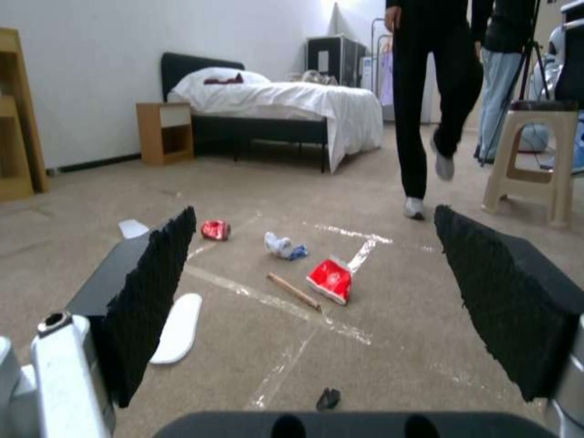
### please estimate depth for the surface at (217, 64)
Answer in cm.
394.4 centimeters

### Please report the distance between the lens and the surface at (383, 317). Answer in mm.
900 millimeters

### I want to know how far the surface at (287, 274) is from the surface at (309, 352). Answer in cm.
36.5 centimeters

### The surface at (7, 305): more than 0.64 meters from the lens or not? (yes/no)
yes

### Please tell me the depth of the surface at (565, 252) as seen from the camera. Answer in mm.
1275 millimeters

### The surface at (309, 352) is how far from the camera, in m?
0.775 meters

